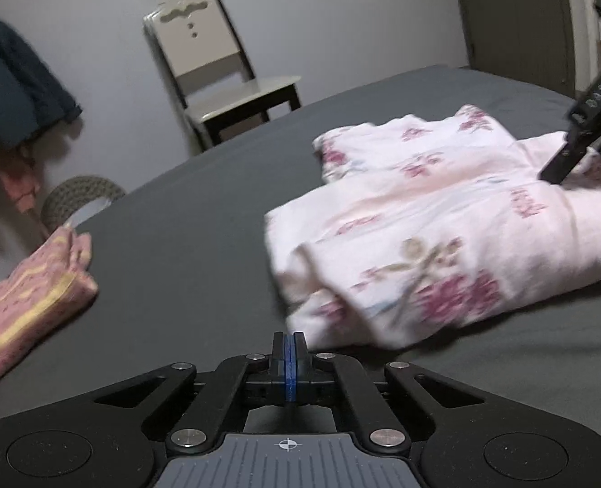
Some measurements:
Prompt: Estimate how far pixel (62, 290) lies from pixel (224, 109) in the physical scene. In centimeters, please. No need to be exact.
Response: 99 cm

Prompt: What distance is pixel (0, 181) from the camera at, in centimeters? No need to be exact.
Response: 111 cm, roughly.

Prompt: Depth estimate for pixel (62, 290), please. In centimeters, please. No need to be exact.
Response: It's roughly 26 cm from the lens.

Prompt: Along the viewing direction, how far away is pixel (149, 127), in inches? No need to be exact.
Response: Around 57 in.

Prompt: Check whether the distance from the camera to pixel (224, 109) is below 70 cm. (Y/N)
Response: N

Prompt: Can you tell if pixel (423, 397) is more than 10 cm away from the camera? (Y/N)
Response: N

